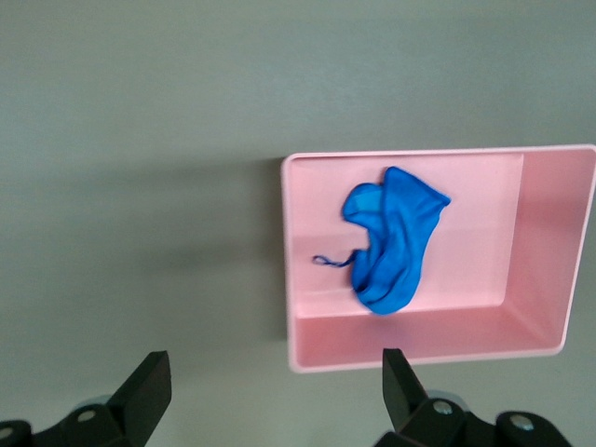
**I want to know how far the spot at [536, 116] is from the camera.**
It's roughly 0.443 m from the lens.

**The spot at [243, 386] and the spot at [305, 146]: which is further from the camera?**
The spot at [243, 386] is further away.

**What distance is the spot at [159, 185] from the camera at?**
I'd say 0.435 m.

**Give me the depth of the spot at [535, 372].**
It's roughly 0.550 m from the lens.

